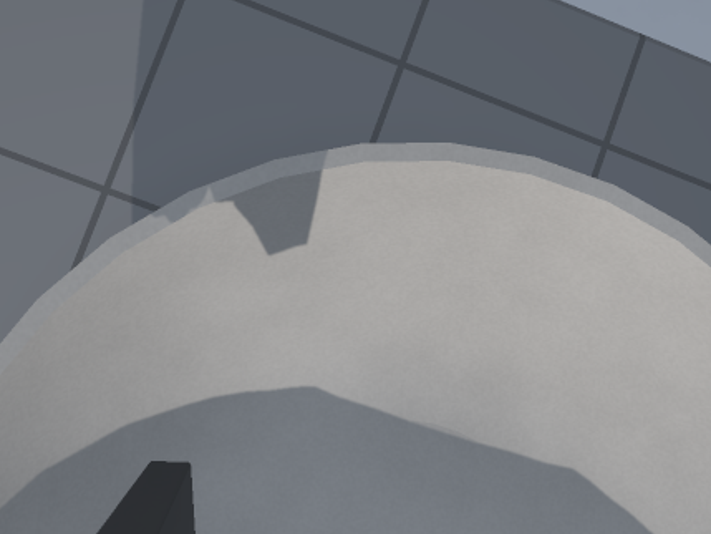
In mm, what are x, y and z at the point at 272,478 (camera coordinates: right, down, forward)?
(-17, 43, 188)

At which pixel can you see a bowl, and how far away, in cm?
[413,438], 19.1 cm

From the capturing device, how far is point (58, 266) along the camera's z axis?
0.637 feet

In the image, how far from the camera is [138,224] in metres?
0.147

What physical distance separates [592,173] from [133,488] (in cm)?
12.4

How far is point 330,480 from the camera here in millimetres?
189

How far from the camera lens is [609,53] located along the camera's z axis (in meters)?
0.206

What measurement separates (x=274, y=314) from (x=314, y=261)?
1.4 cm

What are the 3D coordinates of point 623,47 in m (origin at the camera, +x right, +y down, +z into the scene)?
(0.060, -0.049, 0.206)

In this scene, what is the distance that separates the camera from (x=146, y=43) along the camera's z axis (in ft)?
0.656

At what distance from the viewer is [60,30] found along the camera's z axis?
0.653 ft

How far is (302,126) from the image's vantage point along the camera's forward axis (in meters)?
0.200

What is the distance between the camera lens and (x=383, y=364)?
0.621ft
